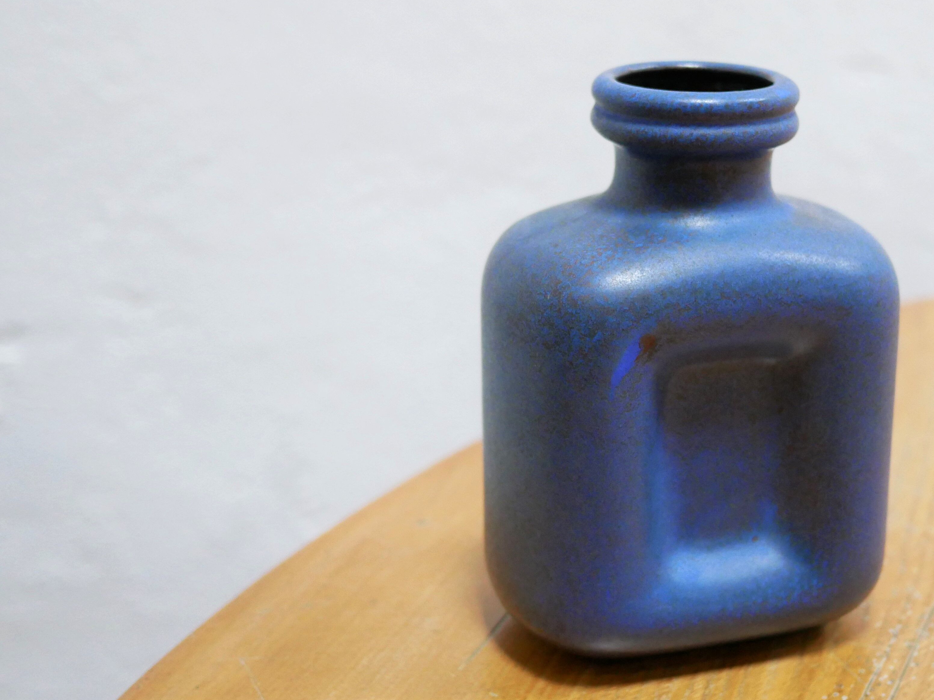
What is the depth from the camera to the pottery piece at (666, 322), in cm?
48.4
